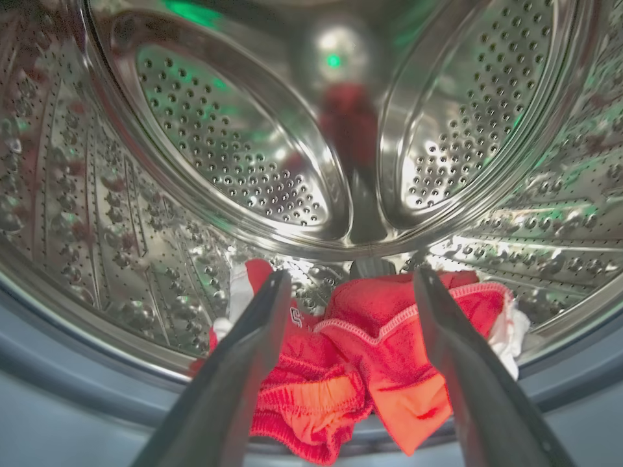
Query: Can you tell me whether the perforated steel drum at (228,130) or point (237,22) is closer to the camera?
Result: point (237,22)
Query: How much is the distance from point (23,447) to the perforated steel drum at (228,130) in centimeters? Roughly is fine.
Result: 33
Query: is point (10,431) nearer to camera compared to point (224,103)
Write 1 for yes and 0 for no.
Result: 1
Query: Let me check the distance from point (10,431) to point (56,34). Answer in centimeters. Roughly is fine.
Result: 34
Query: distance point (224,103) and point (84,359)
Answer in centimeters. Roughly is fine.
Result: 30
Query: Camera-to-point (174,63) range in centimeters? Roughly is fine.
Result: 36
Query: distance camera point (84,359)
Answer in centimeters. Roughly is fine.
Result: 16
